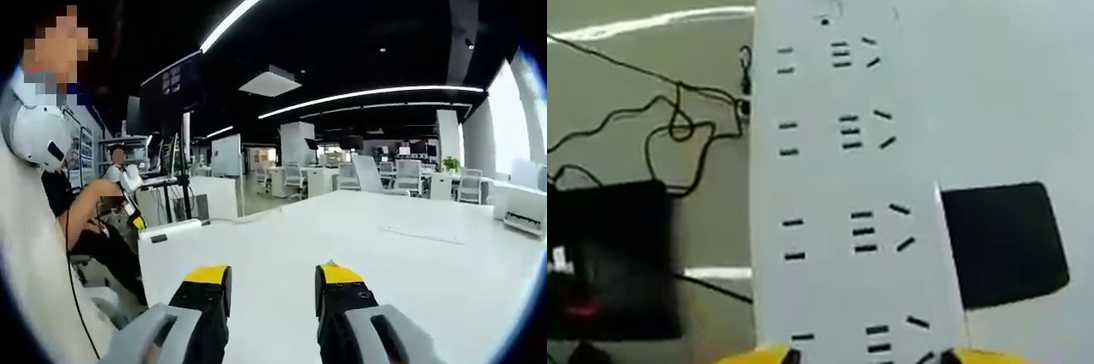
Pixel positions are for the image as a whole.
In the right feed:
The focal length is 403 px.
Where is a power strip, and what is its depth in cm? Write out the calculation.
Location: (842, 210)
Edge pixels: (750, 210), (939, 195)
Apparent span = sqrt((939 - 750)**2 + (210 - 195)**2) = 190 px
Physical span ~ 7.2 cm
Depth = focal length * physical span / apparent span = 403 * 7.2 / 190 = 15.3 cm
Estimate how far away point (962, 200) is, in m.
0.168
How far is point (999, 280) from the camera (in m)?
0.153
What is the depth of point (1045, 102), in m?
0.201
